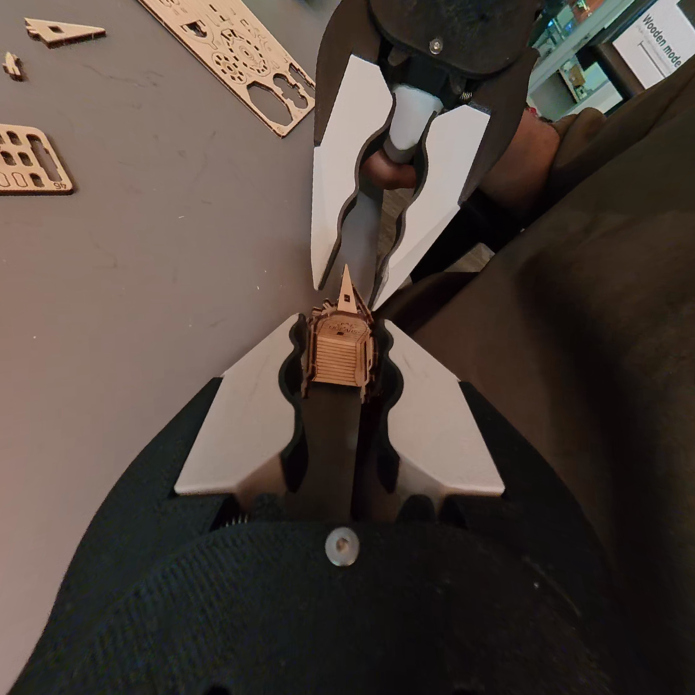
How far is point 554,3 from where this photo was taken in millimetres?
3188

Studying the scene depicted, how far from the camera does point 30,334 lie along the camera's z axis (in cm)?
9.9

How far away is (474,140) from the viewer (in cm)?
13.4

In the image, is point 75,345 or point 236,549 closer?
point 236,549

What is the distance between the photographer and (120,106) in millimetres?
143

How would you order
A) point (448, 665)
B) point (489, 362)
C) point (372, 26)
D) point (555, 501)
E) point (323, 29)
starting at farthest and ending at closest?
point (323, 29) > point (489, 362) > point (372, 26) > point (555, 501) > point (448, 665)

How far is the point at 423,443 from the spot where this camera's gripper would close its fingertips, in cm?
9.1

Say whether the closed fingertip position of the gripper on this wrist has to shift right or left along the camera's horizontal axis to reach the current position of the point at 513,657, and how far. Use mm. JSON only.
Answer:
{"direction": "right", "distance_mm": 22}

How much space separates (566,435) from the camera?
0.165 metres

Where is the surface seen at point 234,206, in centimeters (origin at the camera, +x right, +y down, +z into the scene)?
(-6.3, -7.9, 16.4)

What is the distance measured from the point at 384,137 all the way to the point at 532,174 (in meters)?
0.243

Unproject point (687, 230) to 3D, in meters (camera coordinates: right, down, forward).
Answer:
(0.184, -0.063, 0.158)

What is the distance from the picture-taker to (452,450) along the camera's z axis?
7.1cm

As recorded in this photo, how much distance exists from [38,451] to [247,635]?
0.097 metres

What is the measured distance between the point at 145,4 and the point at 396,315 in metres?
0.251

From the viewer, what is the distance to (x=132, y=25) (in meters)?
0.161

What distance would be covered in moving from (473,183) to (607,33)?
67.1 centimetres

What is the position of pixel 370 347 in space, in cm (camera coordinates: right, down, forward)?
(1.1, 0.0, 14.1)

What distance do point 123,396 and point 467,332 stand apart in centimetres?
20.5

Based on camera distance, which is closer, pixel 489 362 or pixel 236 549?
pixel 236 549

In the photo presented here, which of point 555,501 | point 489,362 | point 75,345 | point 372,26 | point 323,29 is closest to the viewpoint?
point 555,501

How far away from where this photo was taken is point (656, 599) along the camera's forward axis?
4.85 inches

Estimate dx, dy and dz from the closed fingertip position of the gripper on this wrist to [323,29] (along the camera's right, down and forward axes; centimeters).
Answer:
(-2.4, -30.2, 13.8)

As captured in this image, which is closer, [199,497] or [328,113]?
[199,497]

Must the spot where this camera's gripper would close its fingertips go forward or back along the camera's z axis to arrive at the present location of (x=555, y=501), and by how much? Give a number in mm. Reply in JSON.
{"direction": "back", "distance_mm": 92}

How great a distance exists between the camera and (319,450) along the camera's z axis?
0.147m

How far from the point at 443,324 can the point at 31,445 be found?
223 millimetres
